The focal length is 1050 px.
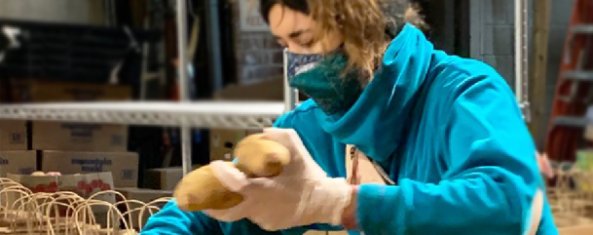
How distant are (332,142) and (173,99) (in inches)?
69.0

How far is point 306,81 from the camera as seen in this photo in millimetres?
1157

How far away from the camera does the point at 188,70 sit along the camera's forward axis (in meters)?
2.21

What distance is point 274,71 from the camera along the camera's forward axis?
5.34 ft

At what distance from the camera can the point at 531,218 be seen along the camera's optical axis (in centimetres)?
115

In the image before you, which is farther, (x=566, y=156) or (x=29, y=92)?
(x=566, y=156)

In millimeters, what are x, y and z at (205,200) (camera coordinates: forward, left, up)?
(1012, 87, -80)

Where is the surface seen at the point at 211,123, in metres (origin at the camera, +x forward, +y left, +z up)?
(1.57, 0.13, -0.01)

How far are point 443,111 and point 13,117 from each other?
31.2 inches

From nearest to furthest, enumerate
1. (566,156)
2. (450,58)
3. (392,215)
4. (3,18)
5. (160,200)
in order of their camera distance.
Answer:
(392,215) < (450,58) < (160,200) < (3,18) < (566,156)

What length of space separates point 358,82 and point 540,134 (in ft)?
8.36

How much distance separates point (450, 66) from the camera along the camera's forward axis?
119 cm

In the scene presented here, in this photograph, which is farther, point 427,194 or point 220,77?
point 220,77

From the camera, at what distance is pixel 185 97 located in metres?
2.47

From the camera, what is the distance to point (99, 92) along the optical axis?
263 cm

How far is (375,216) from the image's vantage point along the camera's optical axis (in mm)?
1027

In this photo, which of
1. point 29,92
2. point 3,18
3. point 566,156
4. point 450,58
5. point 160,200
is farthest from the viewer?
point 566,156

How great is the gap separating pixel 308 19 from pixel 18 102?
35.9 inches

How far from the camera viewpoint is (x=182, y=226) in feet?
4.20

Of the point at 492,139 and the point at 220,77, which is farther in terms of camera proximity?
the point at 220,77

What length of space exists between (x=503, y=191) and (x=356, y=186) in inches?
5.8

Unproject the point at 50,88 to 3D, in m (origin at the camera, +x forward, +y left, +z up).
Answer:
(2.36, 0.55, 0.07)

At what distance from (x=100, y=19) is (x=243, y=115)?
4.96 feet
